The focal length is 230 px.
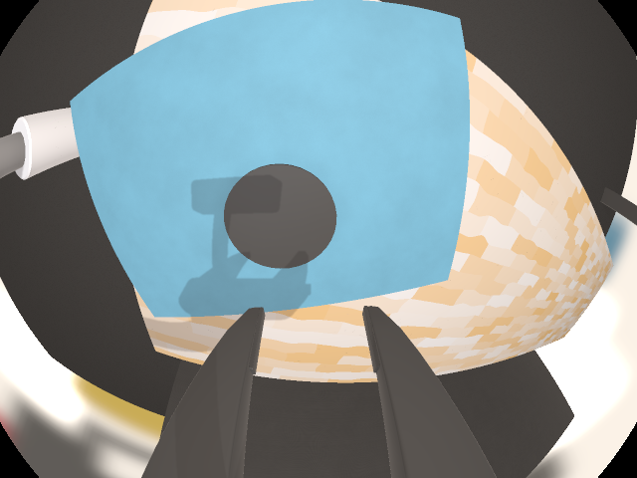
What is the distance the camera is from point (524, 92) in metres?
0.686

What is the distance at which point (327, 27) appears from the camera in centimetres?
12.5

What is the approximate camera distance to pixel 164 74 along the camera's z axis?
126mm

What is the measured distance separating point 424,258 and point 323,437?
1.675 ft

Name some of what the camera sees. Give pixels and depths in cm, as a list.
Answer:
- coaster [280,216]: 19.8 cm

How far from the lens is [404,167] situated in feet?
0.619

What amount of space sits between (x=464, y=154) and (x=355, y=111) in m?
0.118

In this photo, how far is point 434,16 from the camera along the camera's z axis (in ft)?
0.378

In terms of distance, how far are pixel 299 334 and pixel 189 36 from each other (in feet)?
1.146

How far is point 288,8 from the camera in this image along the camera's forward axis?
0.113 meters

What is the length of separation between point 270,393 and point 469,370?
2.608 feet

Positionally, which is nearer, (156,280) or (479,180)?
(479,180)

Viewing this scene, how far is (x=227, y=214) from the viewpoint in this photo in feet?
0.631

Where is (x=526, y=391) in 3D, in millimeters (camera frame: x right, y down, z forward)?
(993, 731, 586)

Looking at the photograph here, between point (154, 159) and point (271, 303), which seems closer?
point (154, 159)

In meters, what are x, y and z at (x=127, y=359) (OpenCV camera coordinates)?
(-1.949, 1.237, 1.525)

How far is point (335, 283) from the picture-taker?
246 mm
